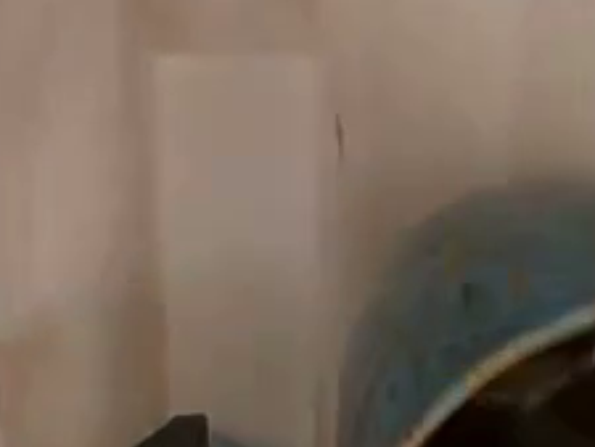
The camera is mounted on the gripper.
[request] Report the depth value at the point at (30,62). Use centimeters. A rough figure will do. Return JSON.
[reply] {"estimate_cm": 22}
[request] Measure how far the point at (524,199) and the point at (80,358) are from each other. Use centimeters. A rough figure will do. Return JSON.
[reply] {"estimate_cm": 13}
[request] How far does the point at (30,62) sit from the point at (479,96) (centimeters)? A rough figure will do. Return JSON.
[reply] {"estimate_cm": 11}
